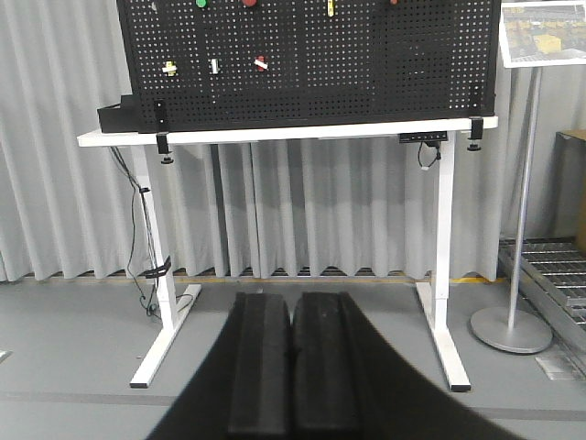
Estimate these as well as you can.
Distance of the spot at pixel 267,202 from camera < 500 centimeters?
yes
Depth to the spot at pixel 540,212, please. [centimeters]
215.2 centimeters
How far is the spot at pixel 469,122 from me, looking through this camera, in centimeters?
121.5 centimeters
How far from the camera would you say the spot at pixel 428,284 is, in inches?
80.0 inches
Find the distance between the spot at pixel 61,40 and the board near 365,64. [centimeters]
141.3 centimeters
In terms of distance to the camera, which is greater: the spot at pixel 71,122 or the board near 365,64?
the spot at pixel 71,122
